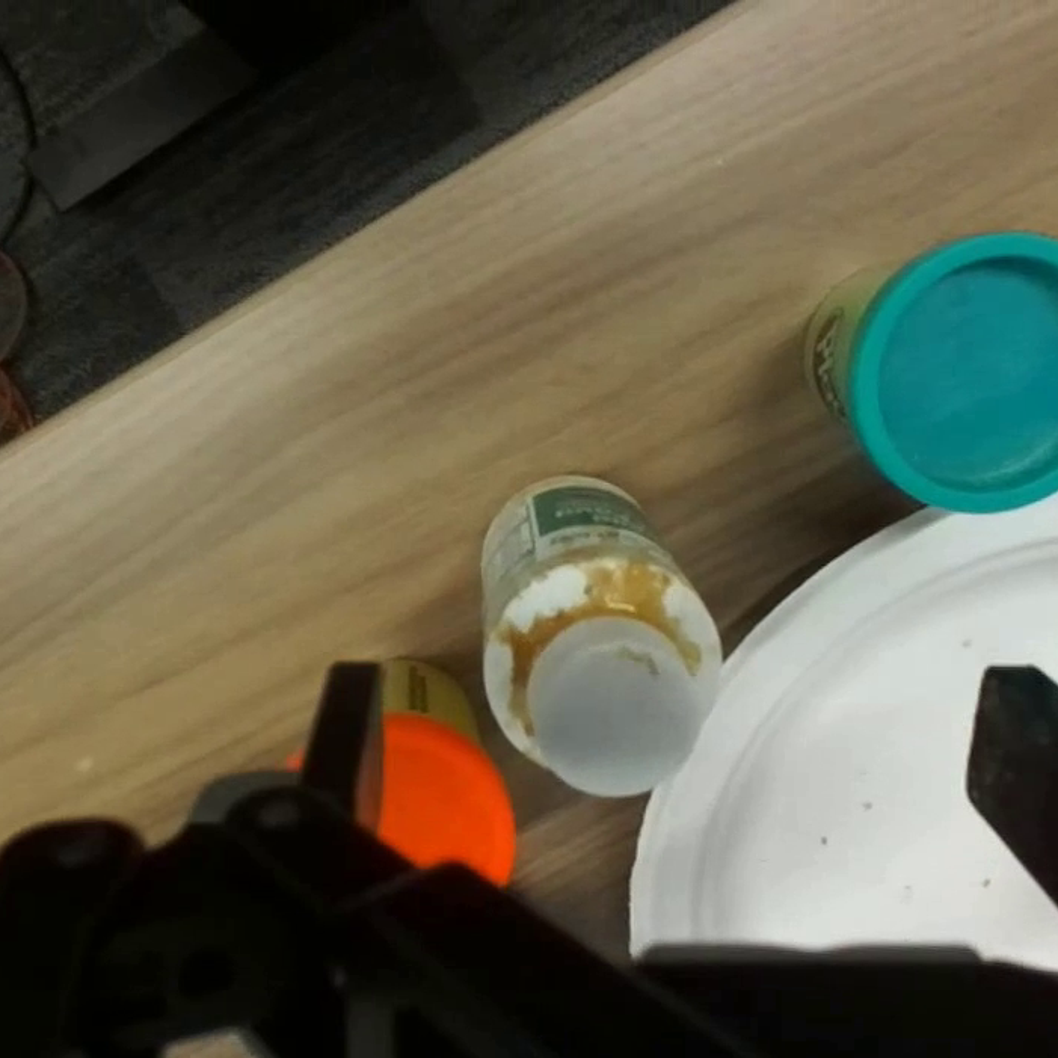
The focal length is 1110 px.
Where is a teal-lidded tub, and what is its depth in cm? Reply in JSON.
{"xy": [987, 378], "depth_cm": 20.6}
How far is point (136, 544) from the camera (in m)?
0.26
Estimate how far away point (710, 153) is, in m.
0.24
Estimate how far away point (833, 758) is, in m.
0.28
